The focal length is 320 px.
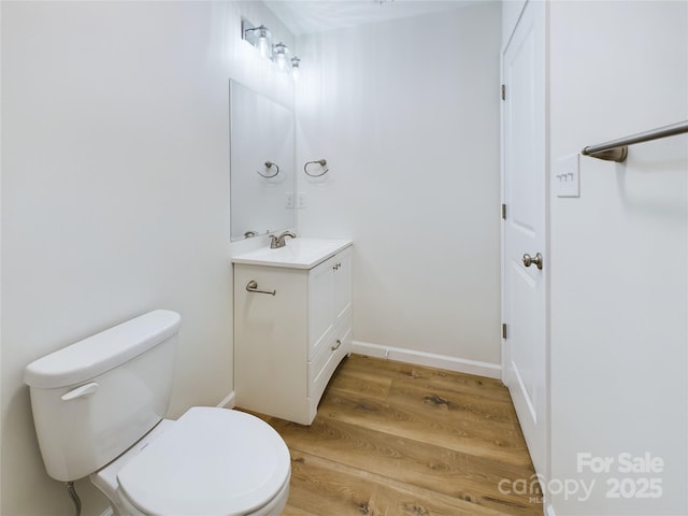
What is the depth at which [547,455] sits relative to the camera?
1.19 m

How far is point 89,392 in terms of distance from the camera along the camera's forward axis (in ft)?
2.83

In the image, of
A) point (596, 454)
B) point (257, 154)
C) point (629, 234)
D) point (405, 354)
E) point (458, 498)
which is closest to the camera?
point (629, 234)

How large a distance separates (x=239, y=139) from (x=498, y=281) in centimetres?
182

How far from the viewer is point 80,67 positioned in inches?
39.3

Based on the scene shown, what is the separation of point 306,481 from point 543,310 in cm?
118

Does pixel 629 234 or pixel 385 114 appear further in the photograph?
pixel 385 114

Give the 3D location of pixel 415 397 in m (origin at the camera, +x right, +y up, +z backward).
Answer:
(0.43, -0.85, -1.96)

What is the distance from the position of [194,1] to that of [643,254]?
6.19ft

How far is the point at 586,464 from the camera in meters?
0.89

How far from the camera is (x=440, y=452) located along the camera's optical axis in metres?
1.52

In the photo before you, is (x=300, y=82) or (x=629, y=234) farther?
(x=300, y=82)

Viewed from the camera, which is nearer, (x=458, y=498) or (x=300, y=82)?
(x=458, y=498)

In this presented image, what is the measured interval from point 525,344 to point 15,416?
1879 millimetres

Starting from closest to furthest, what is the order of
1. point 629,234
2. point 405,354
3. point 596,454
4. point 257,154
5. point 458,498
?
point 629,234 < point 596,454 < point 458,498 < point 257,154 < point 405,354

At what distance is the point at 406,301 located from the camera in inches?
91.7

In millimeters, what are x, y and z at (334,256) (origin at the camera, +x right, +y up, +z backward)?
(-57, 10, -2021)

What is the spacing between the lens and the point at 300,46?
7.91ft

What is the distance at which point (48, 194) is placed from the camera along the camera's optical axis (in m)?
0.93

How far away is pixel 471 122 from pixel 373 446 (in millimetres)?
1981

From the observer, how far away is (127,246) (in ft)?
3.84

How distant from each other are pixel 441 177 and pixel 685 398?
1.81m

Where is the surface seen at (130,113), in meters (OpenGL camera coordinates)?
(-0.77, 0.52, -1.16)
